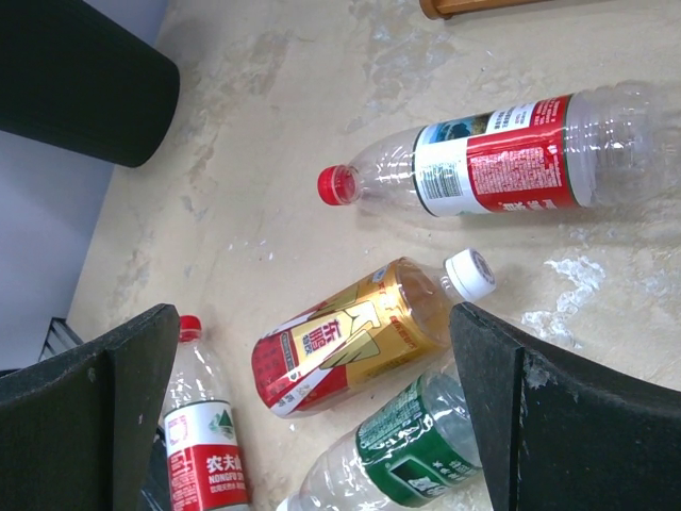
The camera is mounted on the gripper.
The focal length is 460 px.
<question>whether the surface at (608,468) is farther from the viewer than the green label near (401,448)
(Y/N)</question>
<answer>N</answer>
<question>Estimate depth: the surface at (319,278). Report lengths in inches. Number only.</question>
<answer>16.2</answer>
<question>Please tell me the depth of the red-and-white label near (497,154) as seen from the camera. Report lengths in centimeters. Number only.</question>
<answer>26.1</answer>
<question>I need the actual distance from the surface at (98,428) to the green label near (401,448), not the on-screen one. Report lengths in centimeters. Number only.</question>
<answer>19.7</answer>
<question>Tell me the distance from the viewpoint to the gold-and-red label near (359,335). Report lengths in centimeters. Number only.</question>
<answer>29.1</answer>
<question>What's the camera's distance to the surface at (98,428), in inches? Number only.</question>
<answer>3.6</answer>
